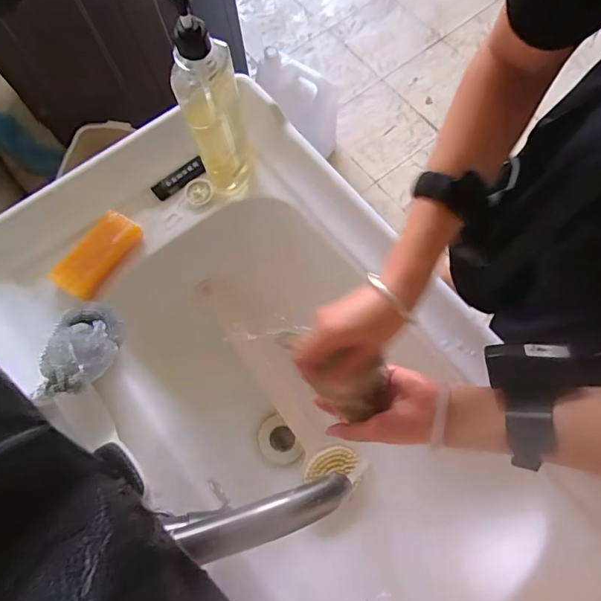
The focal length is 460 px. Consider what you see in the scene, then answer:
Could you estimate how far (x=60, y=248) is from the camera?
0.598m

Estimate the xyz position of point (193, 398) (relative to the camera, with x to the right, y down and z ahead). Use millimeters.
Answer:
(-145, 133, 644)

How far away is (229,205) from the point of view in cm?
60.3

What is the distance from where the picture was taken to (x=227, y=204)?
0.602m

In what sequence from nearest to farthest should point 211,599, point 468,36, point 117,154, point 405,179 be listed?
point 211,599, point 117,154, point 405,179, point 468,36

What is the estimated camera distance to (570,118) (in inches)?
18.90

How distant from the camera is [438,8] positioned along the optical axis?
1.575m

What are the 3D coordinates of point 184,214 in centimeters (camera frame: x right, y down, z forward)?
(-15.1, -11.2, 60.1)

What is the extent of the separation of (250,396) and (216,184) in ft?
0.966

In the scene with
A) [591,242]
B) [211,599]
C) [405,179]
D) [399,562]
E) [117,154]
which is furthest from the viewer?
[405,179]

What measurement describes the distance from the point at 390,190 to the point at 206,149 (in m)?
0.916

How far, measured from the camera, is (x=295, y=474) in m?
0.615

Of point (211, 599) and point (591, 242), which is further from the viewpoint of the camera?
point (591, 242)

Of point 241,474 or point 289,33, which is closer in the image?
point 241,474

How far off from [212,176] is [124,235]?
0.423 feet

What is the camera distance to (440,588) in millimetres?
494

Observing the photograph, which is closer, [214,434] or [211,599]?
[211,599]

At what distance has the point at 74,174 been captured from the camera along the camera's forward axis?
22.69 inches

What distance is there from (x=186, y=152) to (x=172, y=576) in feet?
1.852

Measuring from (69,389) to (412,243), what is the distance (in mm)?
367

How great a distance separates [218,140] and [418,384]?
352 millimetres

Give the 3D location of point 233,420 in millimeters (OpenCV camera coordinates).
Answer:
(-92, 164, 644)

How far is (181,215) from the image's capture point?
601 mm
